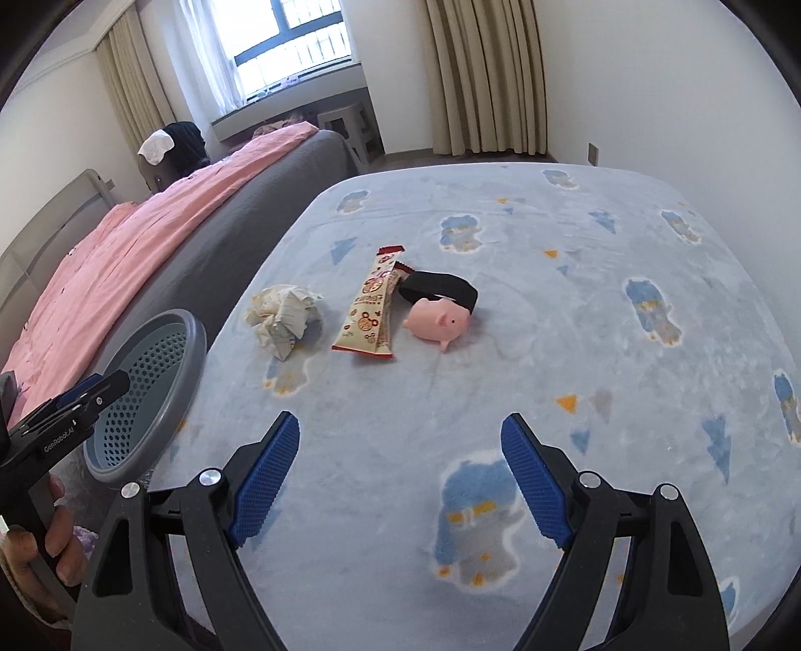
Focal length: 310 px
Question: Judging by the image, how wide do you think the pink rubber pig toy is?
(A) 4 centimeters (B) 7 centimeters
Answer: (A)

